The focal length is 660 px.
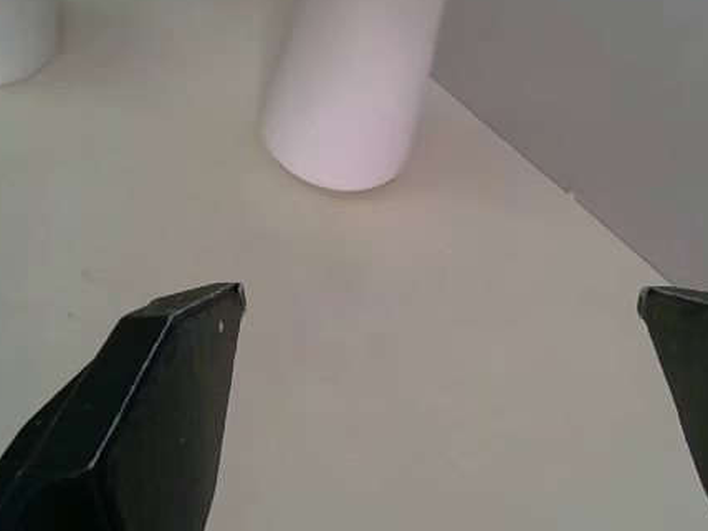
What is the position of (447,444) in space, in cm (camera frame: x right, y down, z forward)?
(4.0, 7.6, 28.1)

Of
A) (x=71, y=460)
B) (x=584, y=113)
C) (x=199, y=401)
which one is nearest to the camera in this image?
(x=71, y=460)

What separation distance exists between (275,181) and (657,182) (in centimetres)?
27.3

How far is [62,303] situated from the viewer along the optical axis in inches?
10.93

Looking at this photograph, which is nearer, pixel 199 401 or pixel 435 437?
pixel 199 401

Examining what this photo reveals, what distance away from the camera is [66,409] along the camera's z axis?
6.6cm

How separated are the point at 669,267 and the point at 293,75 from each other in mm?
257

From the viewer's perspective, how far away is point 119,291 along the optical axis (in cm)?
28.8

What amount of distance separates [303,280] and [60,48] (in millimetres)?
199

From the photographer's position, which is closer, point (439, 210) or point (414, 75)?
point (414, 75)

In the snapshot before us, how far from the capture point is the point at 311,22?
0.949 feet

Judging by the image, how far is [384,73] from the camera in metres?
0.287

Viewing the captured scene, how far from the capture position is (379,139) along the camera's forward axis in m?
0.316

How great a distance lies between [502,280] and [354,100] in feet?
0.413

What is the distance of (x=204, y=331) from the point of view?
0.087m

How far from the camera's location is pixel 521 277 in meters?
0.354

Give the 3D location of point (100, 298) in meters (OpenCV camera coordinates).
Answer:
(-0.107, 0.014, 0.284)

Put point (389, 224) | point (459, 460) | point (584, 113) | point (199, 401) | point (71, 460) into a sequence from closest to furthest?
point (71, 460) < point (199, 401) < point (459, 460) < point (389, 224) < point (584, 113)

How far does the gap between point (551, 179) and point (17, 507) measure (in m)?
0.398

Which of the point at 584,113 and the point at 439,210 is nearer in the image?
the point at 439,210

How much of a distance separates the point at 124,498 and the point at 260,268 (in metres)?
0.251

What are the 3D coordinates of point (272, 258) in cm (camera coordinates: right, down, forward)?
(-3.9, -0.3, 31.9)

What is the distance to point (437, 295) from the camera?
13.03 inches
